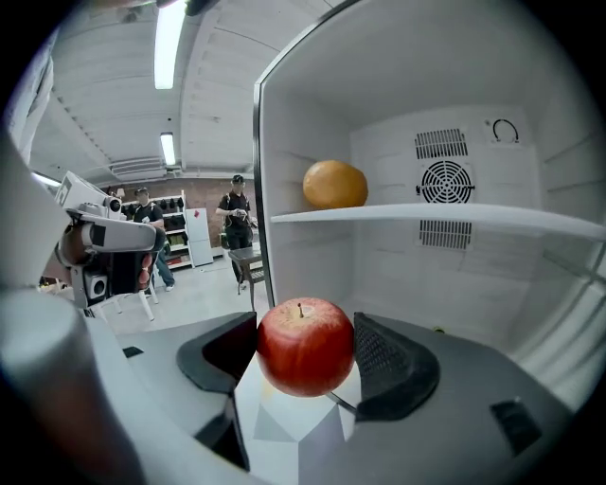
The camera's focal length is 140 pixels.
Check: the surface at (358, 277) nearer than 40 centimeters to camera? Answer yes or no.
Answer: yes
In this picture, how far from the camera is the surface at (324, 255)? No need to be exact.
Answer: 23 centimeters
How far is the surface at (235, 224) from me, looking through this camera? No need to be exact.
Answer: 186 centimeters
Seen from the camera, which is farther off, the surface at (354, 270) or the surface at (330, 117)?
Answer: the surface at (354, 270)
What's the depth of the surface at (406, 237) in this frame? No need to be exact.
Answer: 22 centimeters
Tell me the distance from the camera to the surface at (280, 299). No need to be exact.
Answer: 19 centimeters
Please give distance of the surface at (406, 237) from the surface at (354, 270). No need to be exact.
Answer: 12 centimeters
